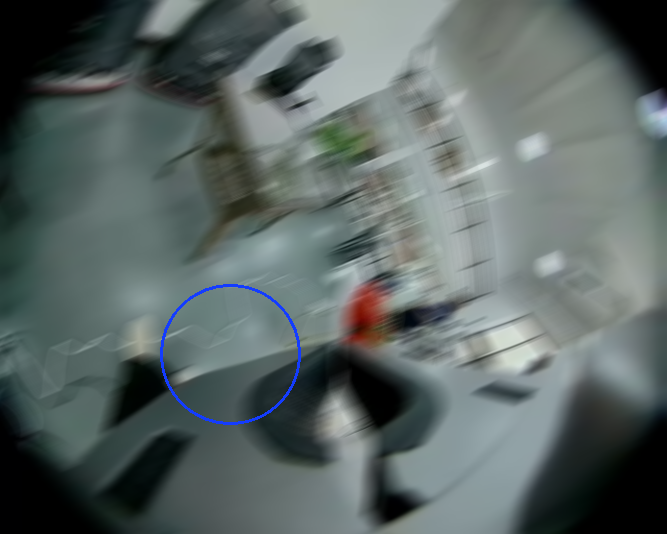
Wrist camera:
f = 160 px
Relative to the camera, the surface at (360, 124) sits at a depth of 4.79 m.
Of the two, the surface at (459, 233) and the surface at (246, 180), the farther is the surface at (459, 233).
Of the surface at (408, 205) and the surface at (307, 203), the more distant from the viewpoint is the surface at (408, 205).
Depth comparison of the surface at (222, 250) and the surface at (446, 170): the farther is the surface at (446, 170).
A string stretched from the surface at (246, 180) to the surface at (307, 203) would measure 0.27 m.
